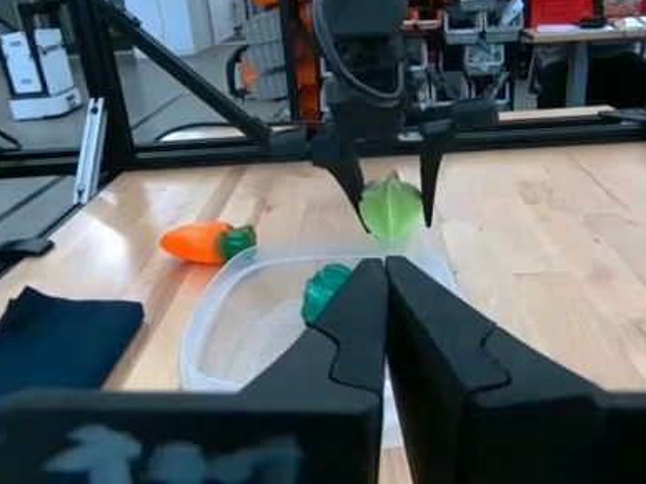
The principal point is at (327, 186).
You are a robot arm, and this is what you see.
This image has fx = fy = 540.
Determine the vector, in m, from the camera's origin to the light yellow-green leafy toy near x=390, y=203, with components along x right, y down, z forward.
(0.052, 0.013, 0.445)
Using a camera-centered coordinate system with x right, y down, z forward, where is the carrot, in m?
(-0.114, 0.051, 0.501)
